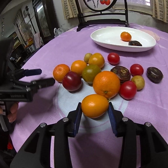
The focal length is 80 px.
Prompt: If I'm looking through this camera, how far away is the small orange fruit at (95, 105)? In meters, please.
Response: 0.098 m

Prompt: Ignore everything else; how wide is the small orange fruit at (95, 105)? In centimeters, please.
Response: 3.8 cm

